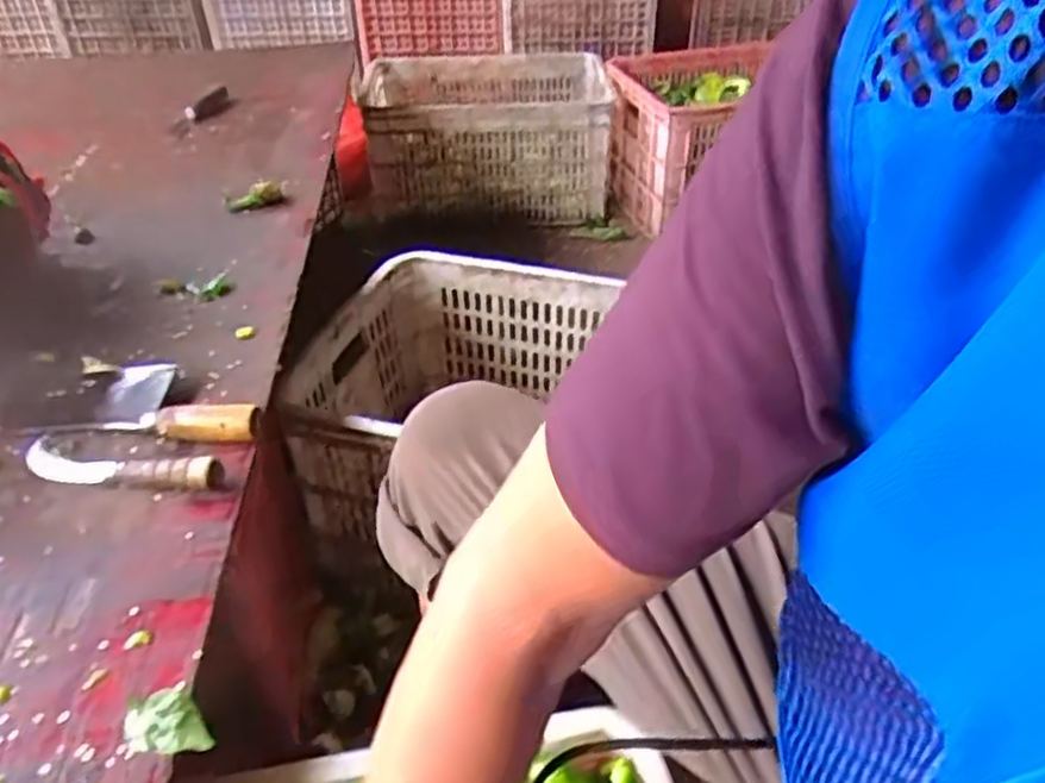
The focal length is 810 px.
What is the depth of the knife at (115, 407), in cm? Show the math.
Edge pixels: (7, 405), (258, 416)
True span across the view ≈ 22.1 cm
Span in the image = sqrt((258 - 7)^2 + (416 - 405)^2) = 251 px
Depth = focal length * true span / span in the image = 810 * 22.1 / 251 = 71.3 cm
